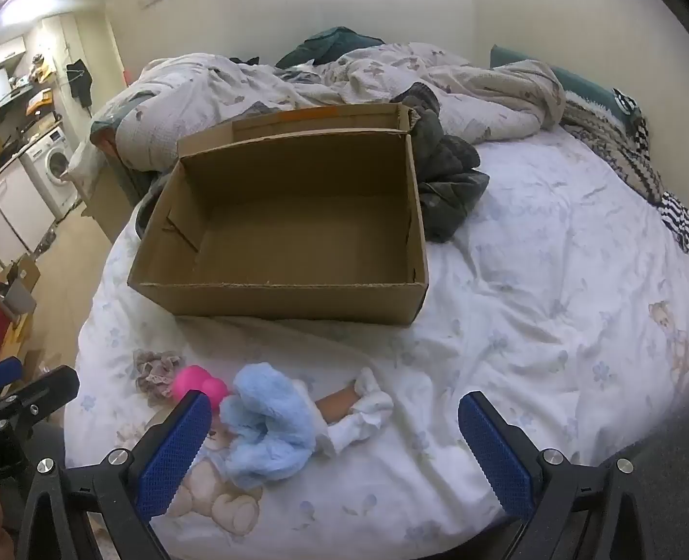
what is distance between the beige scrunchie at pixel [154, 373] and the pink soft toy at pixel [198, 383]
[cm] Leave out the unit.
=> 6.0
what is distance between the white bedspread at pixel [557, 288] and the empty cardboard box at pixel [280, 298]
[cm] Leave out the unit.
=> 31.9
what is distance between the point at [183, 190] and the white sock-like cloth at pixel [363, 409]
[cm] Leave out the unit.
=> 33.3
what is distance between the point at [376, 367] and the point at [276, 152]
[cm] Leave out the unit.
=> 26.2
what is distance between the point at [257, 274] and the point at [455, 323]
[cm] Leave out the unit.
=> 22.9
